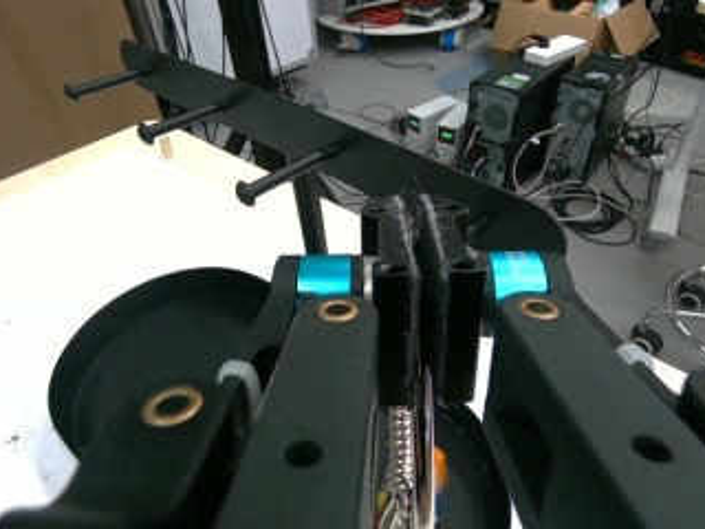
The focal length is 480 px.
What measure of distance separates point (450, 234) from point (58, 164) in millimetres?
639

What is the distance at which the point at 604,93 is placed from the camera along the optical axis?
1.353 m

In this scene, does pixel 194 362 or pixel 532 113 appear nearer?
pixel 194 362

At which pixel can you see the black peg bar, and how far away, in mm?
[269, 186], 166 mm

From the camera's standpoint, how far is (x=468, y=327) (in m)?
0.087

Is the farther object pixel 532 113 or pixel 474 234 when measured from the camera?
pixel 532 113

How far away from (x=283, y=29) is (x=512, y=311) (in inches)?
92.15

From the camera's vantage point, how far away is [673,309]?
1.072 metres

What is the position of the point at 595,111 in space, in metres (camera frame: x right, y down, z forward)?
(0.724, -0.455, 1.386)

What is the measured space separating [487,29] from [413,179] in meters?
3.063

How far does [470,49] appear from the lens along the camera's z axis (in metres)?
2.565

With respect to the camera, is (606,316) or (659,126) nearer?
(606,316)

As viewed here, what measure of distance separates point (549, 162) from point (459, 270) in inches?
63.58

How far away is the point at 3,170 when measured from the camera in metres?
1.643

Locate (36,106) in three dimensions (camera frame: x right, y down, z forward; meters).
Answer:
(-1.037, -0.519, 1.606)

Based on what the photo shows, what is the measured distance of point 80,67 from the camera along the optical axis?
1.622 m

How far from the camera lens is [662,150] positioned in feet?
5.356

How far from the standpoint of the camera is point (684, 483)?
0.044 metres
